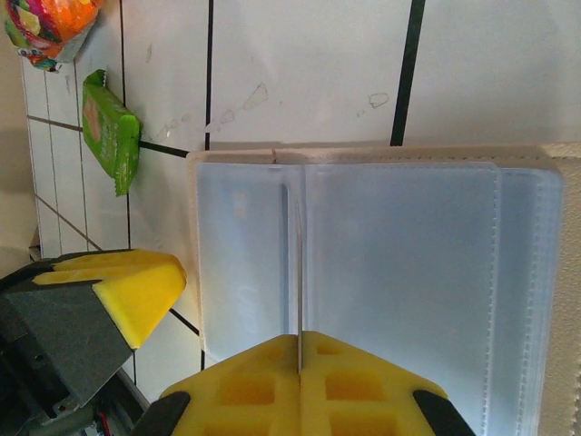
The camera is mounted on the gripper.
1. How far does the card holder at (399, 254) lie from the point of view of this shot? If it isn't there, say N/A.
Looks like 10.2 cm.
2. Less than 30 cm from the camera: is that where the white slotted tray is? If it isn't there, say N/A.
N/A
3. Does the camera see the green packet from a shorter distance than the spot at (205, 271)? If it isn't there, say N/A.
no
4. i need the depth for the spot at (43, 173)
That's 42.8 cm.
